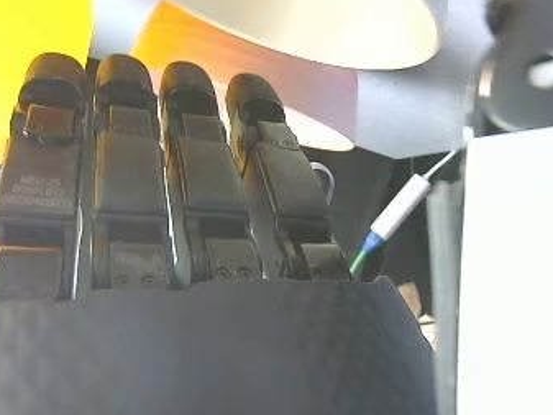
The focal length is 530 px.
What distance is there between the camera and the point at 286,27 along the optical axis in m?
0.23

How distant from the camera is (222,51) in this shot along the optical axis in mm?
294

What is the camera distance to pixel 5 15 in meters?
0.19

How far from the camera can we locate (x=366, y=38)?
0.687ft

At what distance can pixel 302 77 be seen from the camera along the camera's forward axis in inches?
12.00

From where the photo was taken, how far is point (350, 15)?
0.690ft
